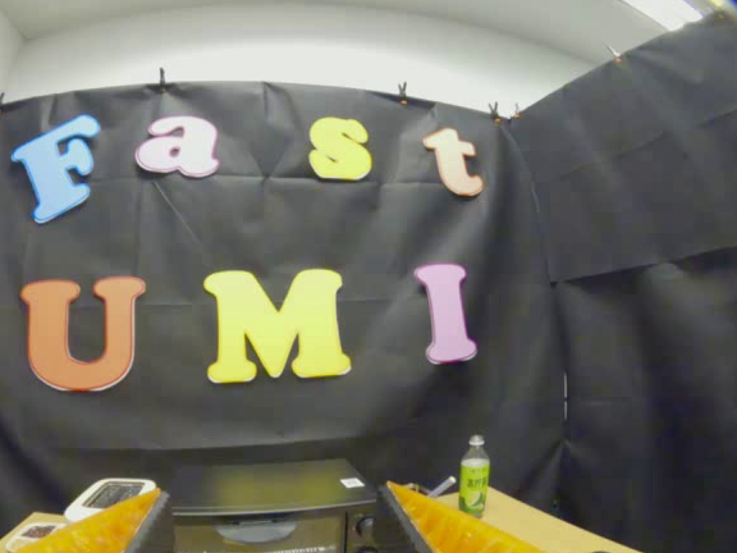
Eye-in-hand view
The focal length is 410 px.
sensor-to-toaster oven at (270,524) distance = 45.0 cm
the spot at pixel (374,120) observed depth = 123.4 cm
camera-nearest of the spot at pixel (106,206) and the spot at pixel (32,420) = The spot at pixel (32,420)
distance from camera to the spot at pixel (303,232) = 104.4 cm
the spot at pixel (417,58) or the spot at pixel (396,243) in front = The spot at pixel (396,243)
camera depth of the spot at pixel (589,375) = 107.5 cm
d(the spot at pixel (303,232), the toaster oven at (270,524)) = 78.6 cm
